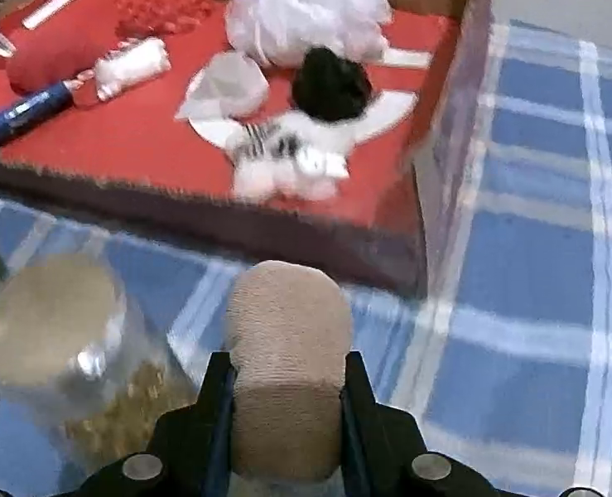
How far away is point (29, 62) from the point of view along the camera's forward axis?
31.5cm

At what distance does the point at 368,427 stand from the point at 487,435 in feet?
0.255

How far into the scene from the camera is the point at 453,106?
15.9cm

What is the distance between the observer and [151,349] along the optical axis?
0.369 feet

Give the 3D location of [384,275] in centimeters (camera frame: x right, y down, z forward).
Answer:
(2.8, 0.9, 17.9)

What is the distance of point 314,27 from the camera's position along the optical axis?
0.263 m

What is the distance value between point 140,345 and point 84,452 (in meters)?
0.034

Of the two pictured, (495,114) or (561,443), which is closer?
(561,443)

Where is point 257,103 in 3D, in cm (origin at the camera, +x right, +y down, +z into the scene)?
(-2.6, -7.8, 26.6)

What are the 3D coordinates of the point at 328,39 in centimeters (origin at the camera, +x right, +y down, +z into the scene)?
(1.3, -11.6, 26.9)

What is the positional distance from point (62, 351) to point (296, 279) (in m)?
0.055

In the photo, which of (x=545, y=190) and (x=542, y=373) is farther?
(x=545, y=190)

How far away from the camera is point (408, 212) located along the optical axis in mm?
146

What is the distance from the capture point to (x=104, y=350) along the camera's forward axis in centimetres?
9.5

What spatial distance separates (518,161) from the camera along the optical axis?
23.1 cm

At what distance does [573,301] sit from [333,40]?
18.8 centimetres

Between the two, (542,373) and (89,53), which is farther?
(89,53)

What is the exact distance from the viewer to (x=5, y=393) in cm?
9.3

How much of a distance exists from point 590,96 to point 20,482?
13.62 inches

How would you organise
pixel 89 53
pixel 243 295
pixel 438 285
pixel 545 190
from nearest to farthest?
pixel 243 295 → pixel 438 285 → pixel 545 190 → pixel 89 53

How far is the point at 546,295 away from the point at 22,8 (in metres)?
0.425

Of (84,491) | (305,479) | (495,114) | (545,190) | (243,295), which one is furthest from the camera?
(495,114)

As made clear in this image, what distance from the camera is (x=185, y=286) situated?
0.201 m
